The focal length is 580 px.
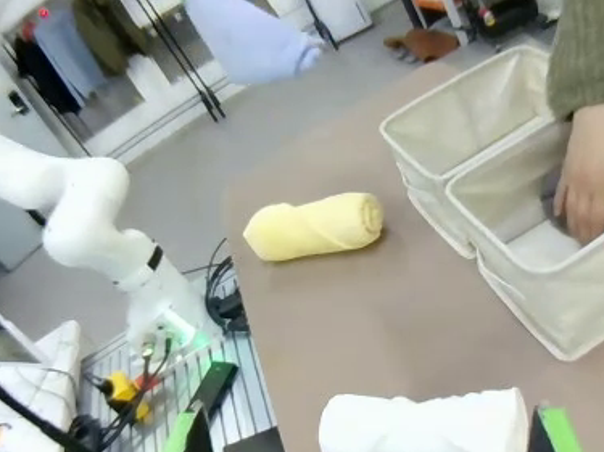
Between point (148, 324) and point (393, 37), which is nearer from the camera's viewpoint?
point (148, 324)

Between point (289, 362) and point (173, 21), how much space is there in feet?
12.612

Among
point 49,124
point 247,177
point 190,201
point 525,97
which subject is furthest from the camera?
point 49,124

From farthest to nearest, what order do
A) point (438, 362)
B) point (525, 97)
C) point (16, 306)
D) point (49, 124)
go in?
point (49, 124) → point (16, 306) → point (525, 97) → point (438, 362)

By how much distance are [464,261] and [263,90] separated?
3719 mm

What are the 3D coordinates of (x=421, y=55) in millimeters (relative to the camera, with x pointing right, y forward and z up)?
(720, 3467, 1067)

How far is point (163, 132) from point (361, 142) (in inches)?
140.86

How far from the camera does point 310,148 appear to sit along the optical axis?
1.249 meters

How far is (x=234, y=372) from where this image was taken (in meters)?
1.066

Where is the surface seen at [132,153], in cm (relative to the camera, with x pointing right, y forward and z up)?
(-134.3, 448.5, 58.1)

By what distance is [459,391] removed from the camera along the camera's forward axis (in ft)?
2.060

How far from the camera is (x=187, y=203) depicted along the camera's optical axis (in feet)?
11.412

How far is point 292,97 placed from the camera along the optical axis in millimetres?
3921

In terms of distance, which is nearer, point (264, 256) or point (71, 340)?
point (264, 256)

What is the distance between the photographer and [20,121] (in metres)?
4.117

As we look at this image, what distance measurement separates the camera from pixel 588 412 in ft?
1.716

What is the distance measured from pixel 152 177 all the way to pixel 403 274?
11.557 feet

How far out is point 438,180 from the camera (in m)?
0.700

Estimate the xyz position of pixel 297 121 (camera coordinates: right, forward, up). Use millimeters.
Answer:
(-36, 3589, 650)

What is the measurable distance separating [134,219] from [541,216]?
3312 mm

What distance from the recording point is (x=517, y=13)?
307.3cm

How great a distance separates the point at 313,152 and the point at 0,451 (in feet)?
3.224

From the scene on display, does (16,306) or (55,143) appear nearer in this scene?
(16,306)
